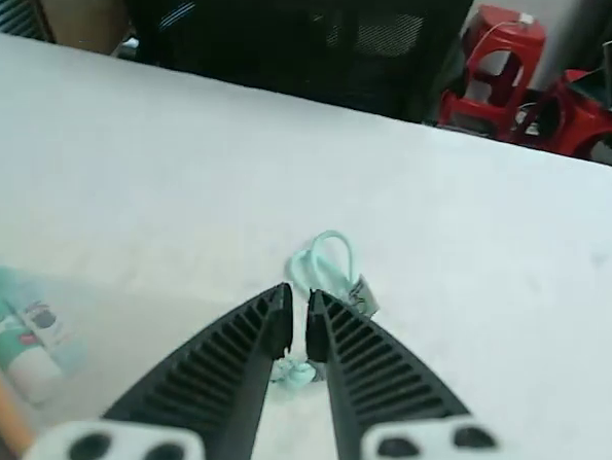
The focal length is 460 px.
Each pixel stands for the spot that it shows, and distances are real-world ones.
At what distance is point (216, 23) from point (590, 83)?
4.367 feet

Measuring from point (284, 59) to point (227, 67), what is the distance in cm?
8.4

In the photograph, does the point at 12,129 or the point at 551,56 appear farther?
the point at 551,56

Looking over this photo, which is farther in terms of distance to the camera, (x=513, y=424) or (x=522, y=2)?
(x=522, y=2)

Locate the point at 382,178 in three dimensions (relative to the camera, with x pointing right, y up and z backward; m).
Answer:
(0.071, 0.048, -0.428)

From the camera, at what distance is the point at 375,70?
60.6cm

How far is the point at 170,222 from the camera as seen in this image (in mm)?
349

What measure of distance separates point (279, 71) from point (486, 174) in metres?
0.311

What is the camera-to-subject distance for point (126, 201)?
1.172 feet

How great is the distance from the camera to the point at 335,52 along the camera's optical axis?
58.5 cm

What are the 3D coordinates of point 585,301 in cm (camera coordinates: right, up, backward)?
(22.1, -5.6, -36.2)

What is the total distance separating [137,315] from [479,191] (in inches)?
12.57

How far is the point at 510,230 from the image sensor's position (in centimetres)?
40.6

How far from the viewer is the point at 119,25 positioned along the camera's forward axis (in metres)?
1.299

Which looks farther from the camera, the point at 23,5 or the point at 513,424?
the point at 23,5

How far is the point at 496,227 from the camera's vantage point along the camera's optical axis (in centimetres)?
40.5

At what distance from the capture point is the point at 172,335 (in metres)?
0.287
